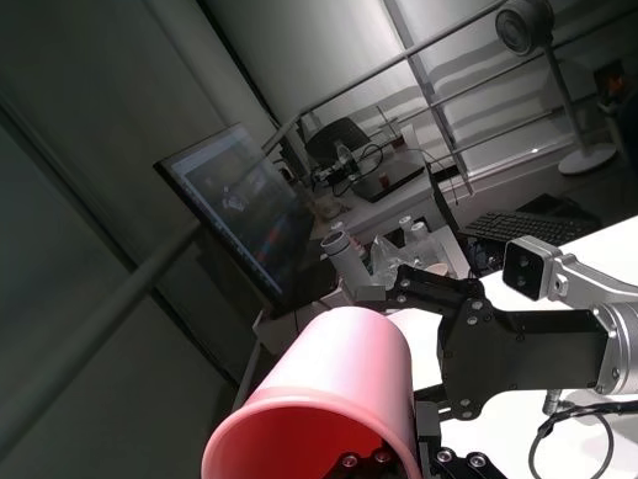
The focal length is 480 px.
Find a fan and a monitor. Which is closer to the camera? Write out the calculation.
Fan: at (526, 22), depth ≈ 224.1 cm
Monitor: at (234, 225), depth ≈ 99.8 cm
Comparison: 99.8 < 224.1
Closer to the camera: monitor
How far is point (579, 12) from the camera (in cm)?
264.1
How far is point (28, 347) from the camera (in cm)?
89.3
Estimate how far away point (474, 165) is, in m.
3.283
